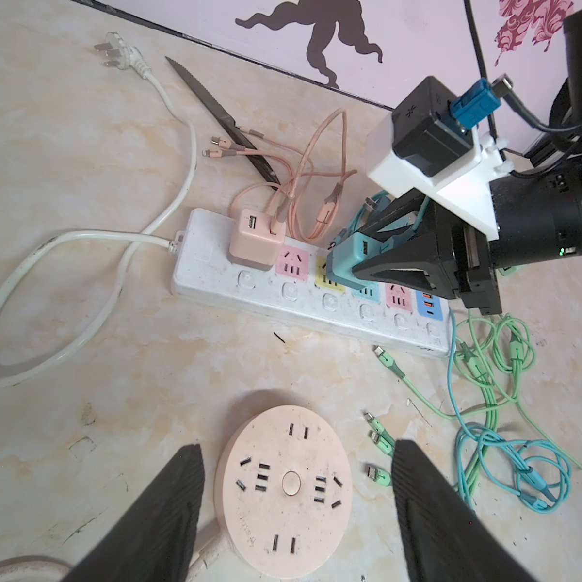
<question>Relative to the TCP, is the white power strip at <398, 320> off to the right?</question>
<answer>Yes</answer>
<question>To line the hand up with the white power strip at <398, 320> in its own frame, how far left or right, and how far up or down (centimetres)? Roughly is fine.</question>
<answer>11 centimetres right and 10 centimetres down</answer>
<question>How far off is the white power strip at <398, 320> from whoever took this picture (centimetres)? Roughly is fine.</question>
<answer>Around 34 centimetres</answer>
